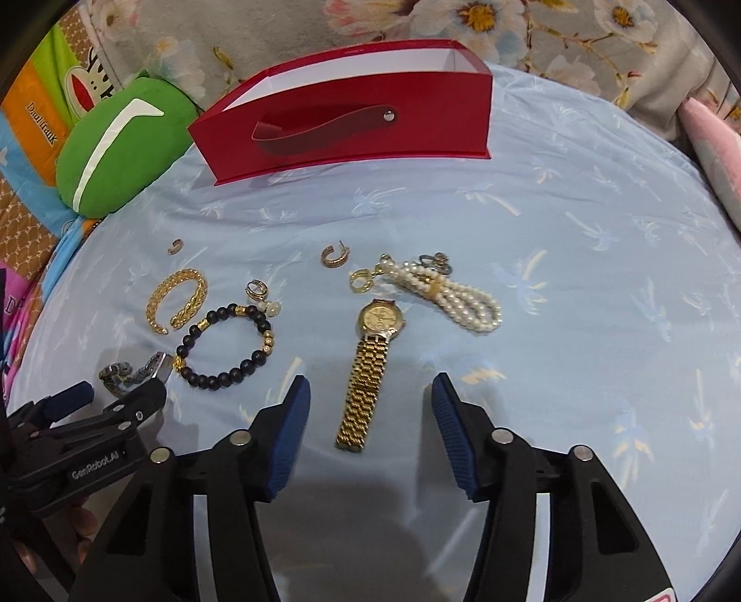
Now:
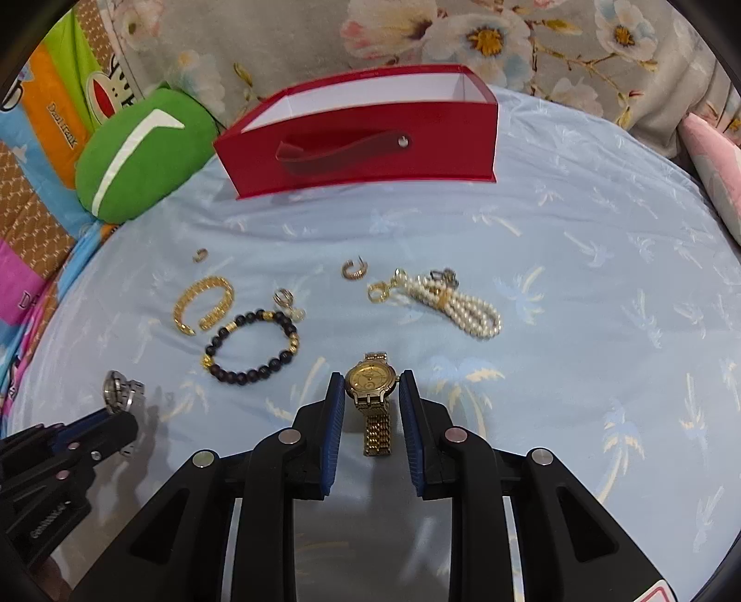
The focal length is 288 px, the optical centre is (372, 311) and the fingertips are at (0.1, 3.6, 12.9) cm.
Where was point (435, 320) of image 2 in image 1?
[426, 312]
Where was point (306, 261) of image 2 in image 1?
[283, 248]
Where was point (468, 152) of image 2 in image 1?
[460, 127]
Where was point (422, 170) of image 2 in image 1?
[410, 146]
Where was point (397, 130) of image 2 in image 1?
[382, 104]
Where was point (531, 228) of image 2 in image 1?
[531, 208]
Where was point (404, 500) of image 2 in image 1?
[392, 505]
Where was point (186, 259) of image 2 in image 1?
[161, 251]
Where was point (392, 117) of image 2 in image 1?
[377, 90]
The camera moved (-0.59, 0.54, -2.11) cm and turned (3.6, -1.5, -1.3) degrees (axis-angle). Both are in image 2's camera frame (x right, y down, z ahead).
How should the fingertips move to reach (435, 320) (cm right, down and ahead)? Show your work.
In image 1: (426, 312)
Lens distortion: small
With the camera's turn undone = (426, 312) rotated by (-3.6, 1.5, 1.3) degrees = (434, 331)
Shift in y = 331 - 320 = 11 px
Pixels from centre = 331 - 311 = 20 px
Depth = (focal length * move down - pixels from centre * move ahead) / shift = (288 * 0.54 - 20 * (-2.11)) / 11 = (155.52 - (-42.2)) / 11 = 197.72 / 11 = 18.0 cm
Right of the camera = (x - centre x) * depth / focal length = (435 - 372) * 18.0 / 288 = 3.9 cm
Down from the camera = (y - centre y) * depth / focal length = (320 - 311) * 18.0 / 288 = 0.6 cm
Offset = (right, down, depth) - fingertips = (3.9, 0.6, 18.0) - (0.1, 3.6, 12.9) = (3.8, -3.0, 5.1) cm
Is that point where the fingertips would close? no
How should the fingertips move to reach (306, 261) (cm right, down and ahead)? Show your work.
In image 1: (283, 248)
Lens distortion: too large to triangulate
Depth ~ 22.4 cm
Right of the camera = (x - centre x) * depth / focal length = (306 - 372) * 22.4 / 288 = -5.1 cm
Down from the camera = (y - centre y) * depth / focal length = (261 - 311) * 22.4 / 288 = -3.9 cm
Offset = (right, down, depth) - fingertips = (-5.1, -3.9, 22.4) - (0.1, 3.6, 12.9) = (-5.2, -7.5, 9.5) cm
Is that point where the fingertips would close? no
